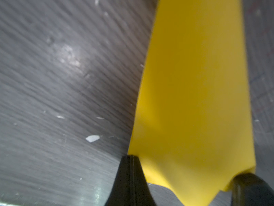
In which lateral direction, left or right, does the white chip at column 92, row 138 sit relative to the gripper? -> Left
